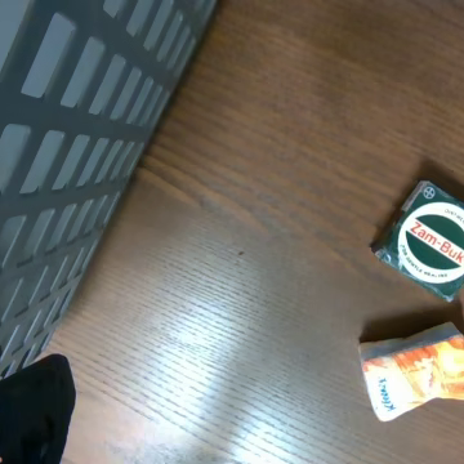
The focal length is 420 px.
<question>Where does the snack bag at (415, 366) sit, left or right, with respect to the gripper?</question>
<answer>Right.</answer>
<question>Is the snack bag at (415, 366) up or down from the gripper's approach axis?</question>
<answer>Down.</answer>
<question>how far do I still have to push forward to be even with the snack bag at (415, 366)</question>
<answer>14.8 cm.</answer>
